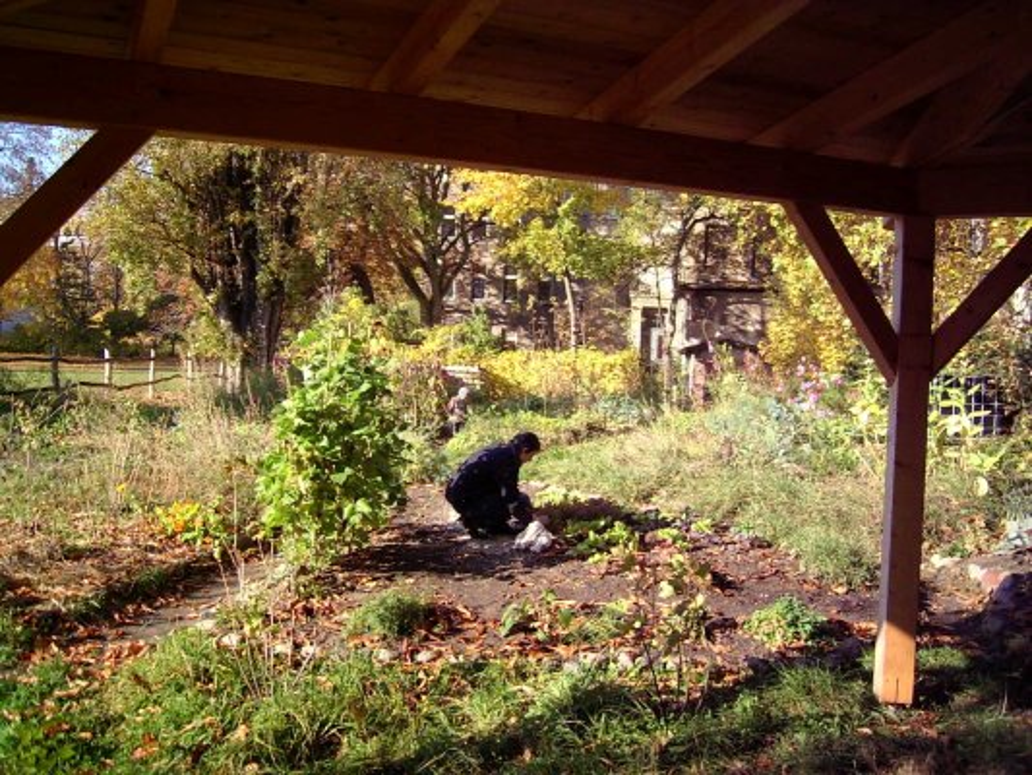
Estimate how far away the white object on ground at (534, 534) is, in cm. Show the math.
Endpoints: (542, 522), (516, 549)
Physical size ≈ 32.2 cm
Apparent size = √((542 - 516)² + (549 - 522)²) = 37 px
Focal length ≈ 850 px
Depth = focal length × physical size / apparent size = 850 × 32.2 / 37 = 739.7 cm
